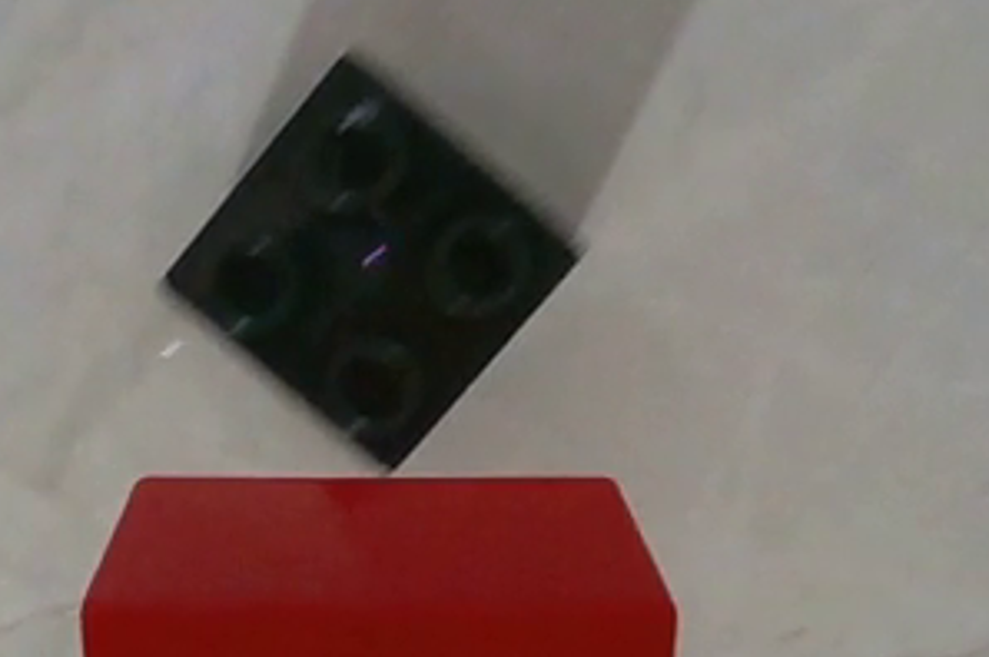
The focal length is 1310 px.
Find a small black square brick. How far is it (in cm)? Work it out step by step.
Pixel: (373, 267)
Edge pixels: (254, 166), (489, 361)
Apparent span = √((489 − 254)² + (361 − 166)²) = 305 px
Physical span ≈ 3.1 cm
Distance = focal length × physical span ÷ apparent span = 1310 × 3.1 ÷ 305 = 13.3 cm
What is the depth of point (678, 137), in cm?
14.7
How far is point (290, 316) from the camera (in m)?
0.134
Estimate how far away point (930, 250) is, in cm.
14.7
